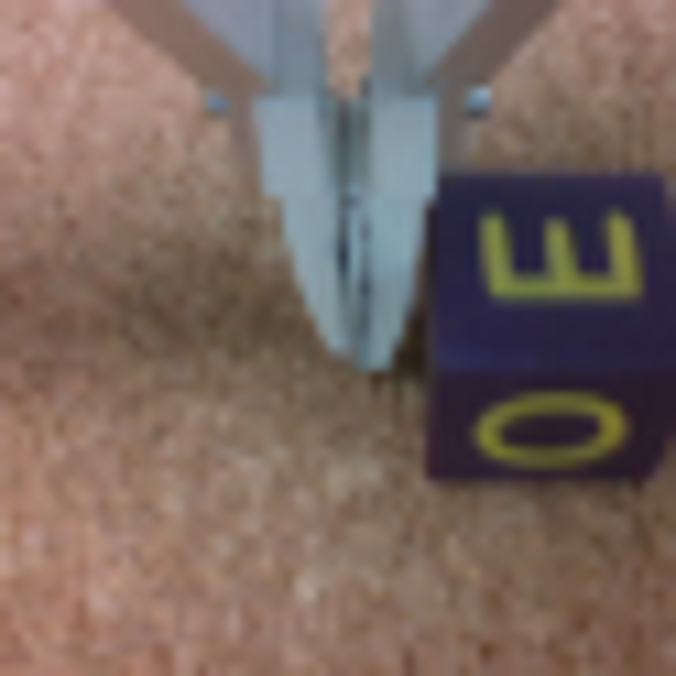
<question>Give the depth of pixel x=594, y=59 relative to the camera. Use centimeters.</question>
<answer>22.7 centimeters</answer>
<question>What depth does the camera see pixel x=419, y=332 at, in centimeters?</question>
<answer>19.2 centimeters</answer>
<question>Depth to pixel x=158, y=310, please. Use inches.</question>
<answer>7.7 inches</answer>
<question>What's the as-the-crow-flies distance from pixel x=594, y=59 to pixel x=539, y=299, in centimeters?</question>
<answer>9.2 centimeters</answer>
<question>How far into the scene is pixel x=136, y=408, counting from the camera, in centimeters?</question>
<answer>18.6 centimeters</answer>
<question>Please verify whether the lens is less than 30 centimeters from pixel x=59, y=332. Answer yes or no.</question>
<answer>yes</answer>
